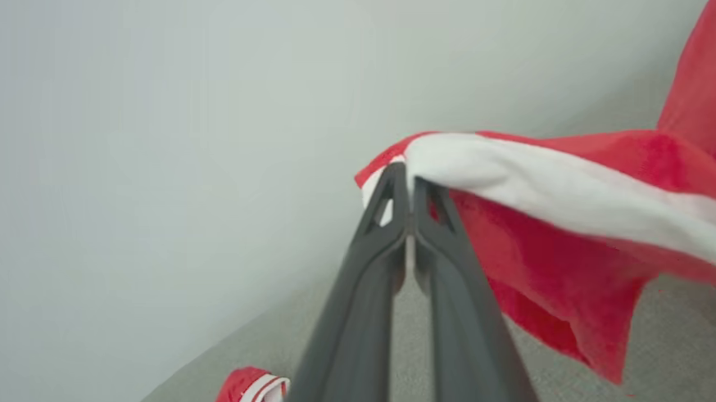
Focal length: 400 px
- Point (x=129, y=343): less than 90 cm from camera?
A) No
B) Yes
- B
- How far into the scene is point (x=174, y=302), counting from the camera?
A) 44 cm
B) 10 cm
C) 93 cm
D) 21 cm
- A
- What depth would a depth sensor at the camera report for point (x=102, y=116)?
A) 22 cm
B) 34 cm
C) 87 cm
D) 55 cm
- B
- how far point (x=174, y=302) from point (x=102, y=116)
A) 39 cm
B) 75 cm
C) 20 cm
D) 10 cm
- C
- What's the distance between point (x=287, y=313) and point (x=129, y=343)?
A) 27 cm
B) 18 cm
C) 40 cm
- B
- How far away does point (x=215, y=201) sit from the point where this was shot?
A) 42 cm
B) 81 cm
C) 157 cm
- A
